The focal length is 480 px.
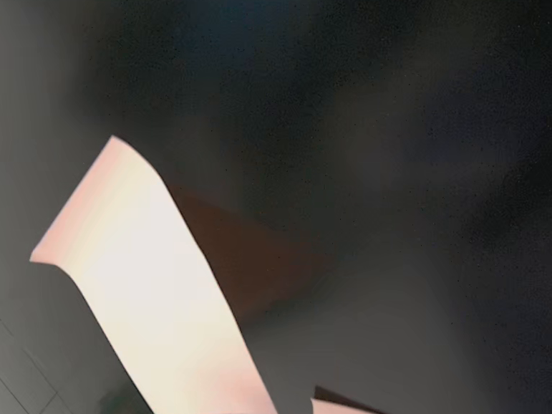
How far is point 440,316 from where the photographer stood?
0.364ft

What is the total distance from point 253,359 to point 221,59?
0.304ft

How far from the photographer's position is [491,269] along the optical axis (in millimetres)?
98

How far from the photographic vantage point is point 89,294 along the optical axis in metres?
0.170

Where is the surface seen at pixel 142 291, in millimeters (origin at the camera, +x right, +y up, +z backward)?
(-45, -26, -154)

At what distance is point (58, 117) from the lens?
120 millimetres

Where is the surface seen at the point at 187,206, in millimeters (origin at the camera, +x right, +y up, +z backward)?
(-23, 0, -122)

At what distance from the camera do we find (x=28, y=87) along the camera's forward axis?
0.118 meters

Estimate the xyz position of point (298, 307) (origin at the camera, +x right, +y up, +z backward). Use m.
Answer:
(0.005, -0.026, -0.128)

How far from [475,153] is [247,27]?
4.3 centimetres

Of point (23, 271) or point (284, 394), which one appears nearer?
point (284, 394)

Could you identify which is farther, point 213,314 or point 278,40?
point 213,314

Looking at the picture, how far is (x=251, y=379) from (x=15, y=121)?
0.106 metres

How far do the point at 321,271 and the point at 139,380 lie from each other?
0.119 meters

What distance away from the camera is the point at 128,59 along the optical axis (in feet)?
0.334

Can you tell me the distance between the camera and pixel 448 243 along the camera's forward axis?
99mm

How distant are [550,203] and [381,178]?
0.027 m

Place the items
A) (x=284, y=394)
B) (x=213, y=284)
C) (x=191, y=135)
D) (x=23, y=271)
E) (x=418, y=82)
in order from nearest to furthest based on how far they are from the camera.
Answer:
(x=418, y=82) < (x=191, y=135) < (x=213, y=284) < (x=284, y=394) < (x=23, y=271)

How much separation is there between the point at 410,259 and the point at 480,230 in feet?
0.049

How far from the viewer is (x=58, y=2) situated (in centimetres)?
10.0

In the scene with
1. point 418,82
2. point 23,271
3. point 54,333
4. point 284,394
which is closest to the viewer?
point 418,82

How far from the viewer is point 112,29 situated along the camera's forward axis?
9.9 centimetres
